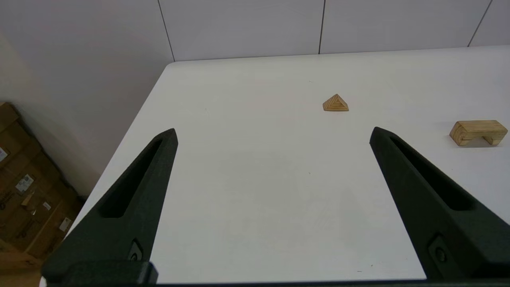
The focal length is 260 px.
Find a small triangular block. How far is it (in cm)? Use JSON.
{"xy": [335, 104], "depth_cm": 49.6}
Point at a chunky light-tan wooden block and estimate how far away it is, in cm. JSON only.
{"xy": [468, 130], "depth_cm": 39.3}
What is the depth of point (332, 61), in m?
0.660
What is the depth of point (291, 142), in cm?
43.4
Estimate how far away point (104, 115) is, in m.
0.835
